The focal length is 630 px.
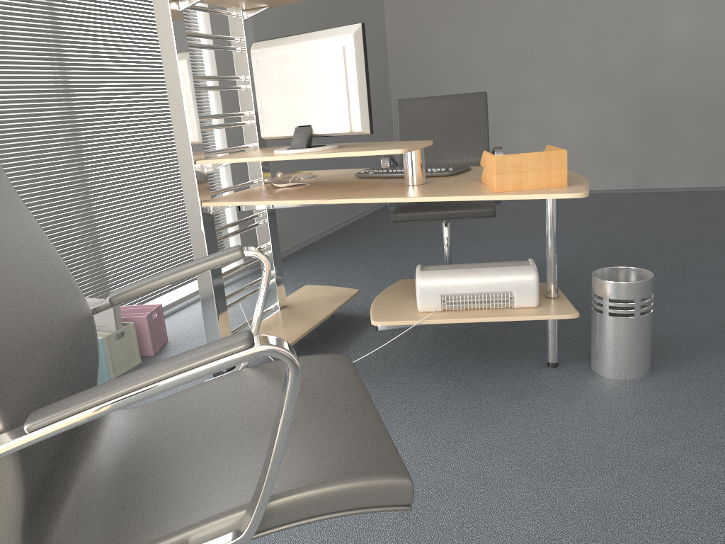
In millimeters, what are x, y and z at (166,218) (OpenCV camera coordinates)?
(-1124, -306, 3591)

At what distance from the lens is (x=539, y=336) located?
2736 millimetres

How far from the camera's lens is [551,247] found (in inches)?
90.2

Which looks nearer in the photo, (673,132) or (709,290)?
(709,290)

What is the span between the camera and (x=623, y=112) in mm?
5871

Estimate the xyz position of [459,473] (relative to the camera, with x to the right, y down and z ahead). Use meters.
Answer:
(0.28, 0.58, 1.79)

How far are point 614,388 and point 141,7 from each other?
9.85 ft

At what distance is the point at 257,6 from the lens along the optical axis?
2.56 m

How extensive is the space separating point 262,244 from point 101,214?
2.93 feet

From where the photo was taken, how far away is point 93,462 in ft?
3.47

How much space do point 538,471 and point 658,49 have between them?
16.8 feet

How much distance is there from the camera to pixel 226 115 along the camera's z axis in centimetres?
259

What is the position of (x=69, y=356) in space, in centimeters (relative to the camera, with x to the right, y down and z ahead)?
(-47, 14, 101)

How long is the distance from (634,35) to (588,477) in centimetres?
512

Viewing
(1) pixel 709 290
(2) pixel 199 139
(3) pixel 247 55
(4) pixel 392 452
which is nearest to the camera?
(4) pixel 392 452

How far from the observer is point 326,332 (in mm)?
3010

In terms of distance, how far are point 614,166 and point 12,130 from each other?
16.9ft

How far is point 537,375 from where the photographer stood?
2368mm

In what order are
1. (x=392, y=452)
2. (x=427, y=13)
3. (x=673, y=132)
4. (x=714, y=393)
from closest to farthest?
(x=392, y=452) → (x=714, y=393) → (x=673, y=132) → (x=427, y=13)

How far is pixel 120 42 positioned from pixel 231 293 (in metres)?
1.56

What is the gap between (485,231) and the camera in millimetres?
4901

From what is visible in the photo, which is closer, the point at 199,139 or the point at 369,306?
the point at 199,139

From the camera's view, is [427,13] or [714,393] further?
[427,13]
